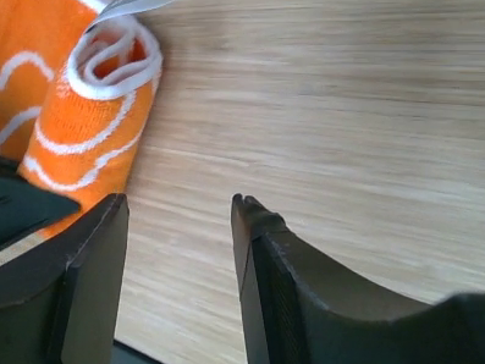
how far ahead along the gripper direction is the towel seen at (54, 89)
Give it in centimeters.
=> 8.1 centimeters
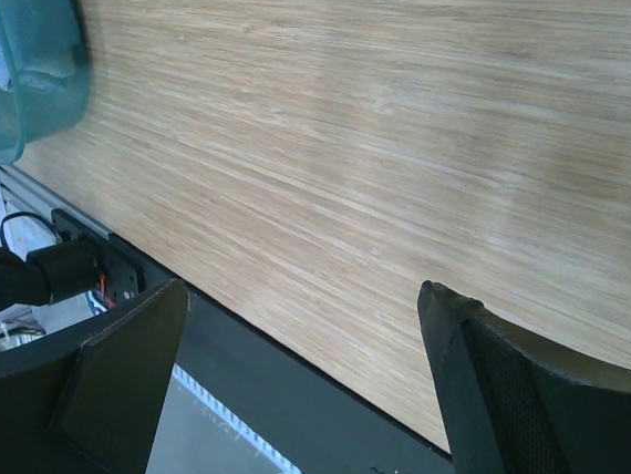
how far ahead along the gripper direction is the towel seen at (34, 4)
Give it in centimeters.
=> 28.9 centimeters
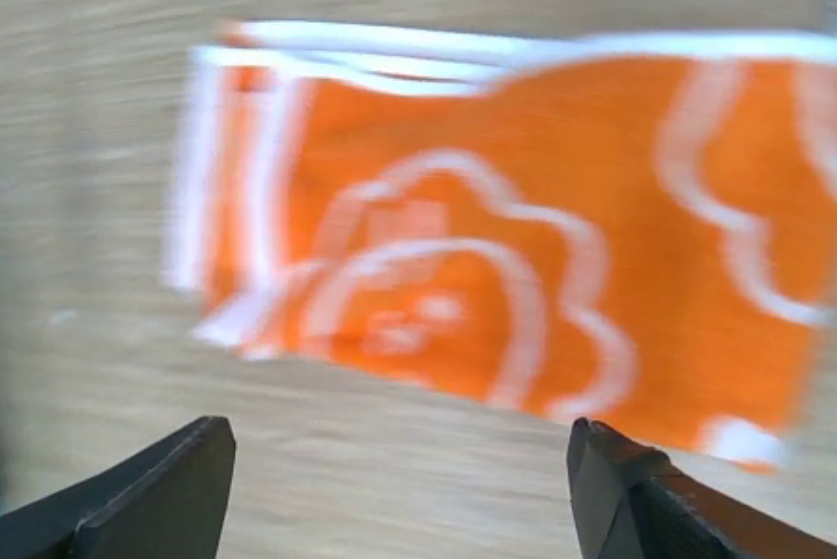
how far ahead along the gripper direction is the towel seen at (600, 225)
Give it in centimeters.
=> 10.7 centimeters
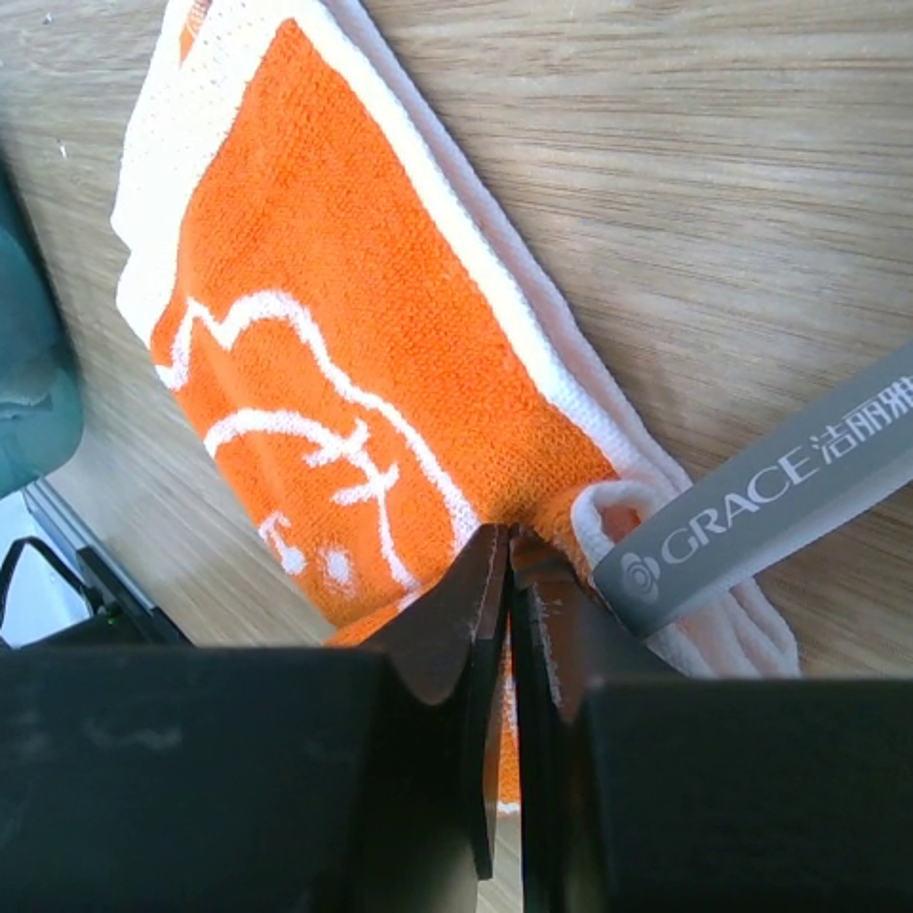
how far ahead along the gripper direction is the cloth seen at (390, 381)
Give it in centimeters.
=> 2.7 centimeters
